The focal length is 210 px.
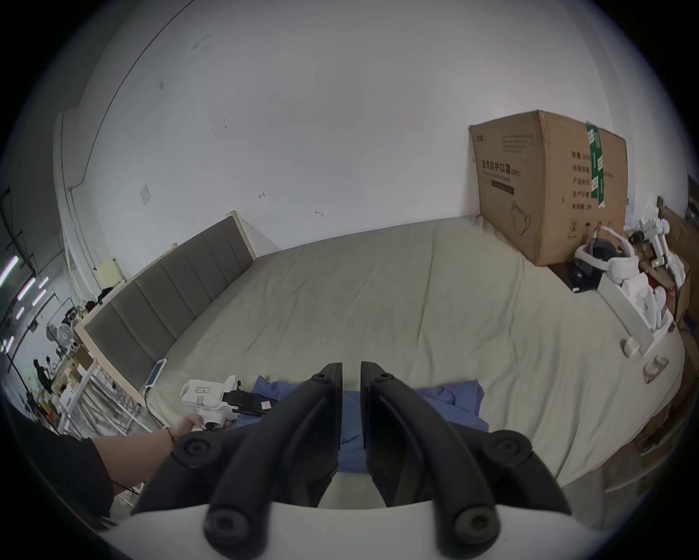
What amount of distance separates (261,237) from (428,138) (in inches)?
47.74

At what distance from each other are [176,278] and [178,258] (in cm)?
10.7

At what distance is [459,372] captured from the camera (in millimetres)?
340

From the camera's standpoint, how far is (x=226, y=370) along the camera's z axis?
0.512m

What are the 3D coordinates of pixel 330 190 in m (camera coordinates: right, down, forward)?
(-0.105, -0.510, 1.099)

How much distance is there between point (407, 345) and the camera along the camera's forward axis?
17.24 inches

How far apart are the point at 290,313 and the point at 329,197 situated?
2.445ft

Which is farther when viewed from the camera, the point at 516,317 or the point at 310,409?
the point at 516,317

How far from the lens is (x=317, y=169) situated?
104.4 centimetres

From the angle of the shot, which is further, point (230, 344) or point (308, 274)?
point (308, 274)

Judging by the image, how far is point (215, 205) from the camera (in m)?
1.260

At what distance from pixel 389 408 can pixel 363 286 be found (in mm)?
626

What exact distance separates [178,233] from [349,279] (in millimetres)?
1778

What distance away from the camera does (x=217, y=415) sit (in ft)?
1.055

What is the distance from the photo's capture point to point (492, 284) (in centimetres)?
50.9

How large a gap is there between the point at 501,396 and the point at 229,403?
534mm

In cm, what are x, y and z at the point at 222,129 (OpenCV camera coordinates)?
(-83.0, -98.5, 94.2)

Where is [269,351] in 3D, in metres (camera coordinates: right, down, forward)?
(-0.229, 0.204, 0.542)

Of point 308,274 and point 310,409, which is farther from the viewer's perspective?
point 308,274

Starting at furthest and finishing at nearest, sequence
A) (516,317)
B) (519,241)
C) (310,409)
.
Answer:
(519,241) → (516,317) → (310,409)

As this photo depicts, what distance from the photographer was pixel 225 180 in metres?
1.145

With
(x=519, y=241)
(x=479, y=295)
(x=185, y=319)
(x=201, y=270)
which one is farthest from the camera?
(x=201, y=270)

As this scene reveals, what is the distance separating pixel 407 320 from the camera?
0.503 metres
